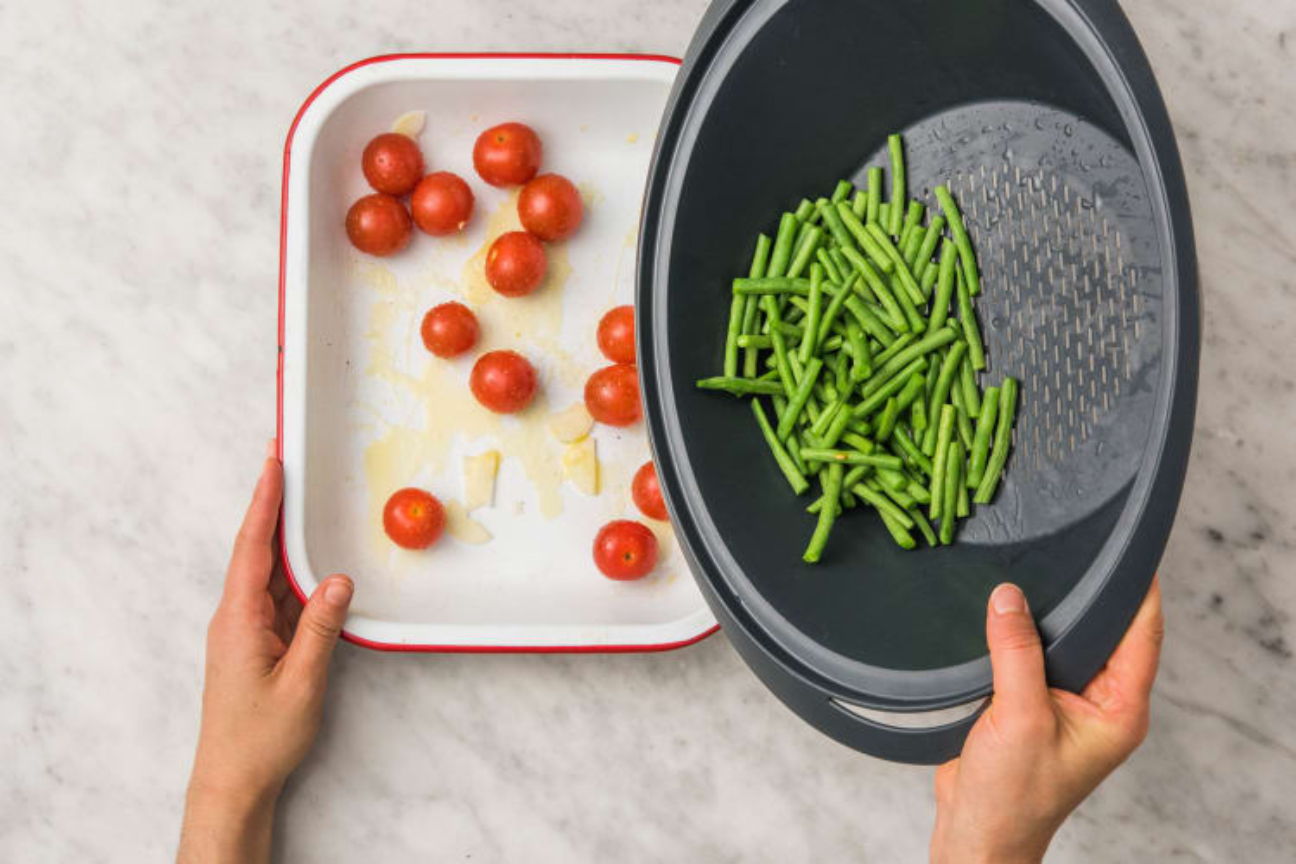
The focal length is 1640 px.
Input: Using depth, how far is the surface at x=1011, y=147 from the white baking dish near x=413, y=393?
Output: 32.8 centimetres
Input: Depth estimate for the green bean near x=752, y=299, please.
Output: 78.0 centimetres
Input: Find the distance between the white baking dish and the camera.
Output: 86.4 centimetres
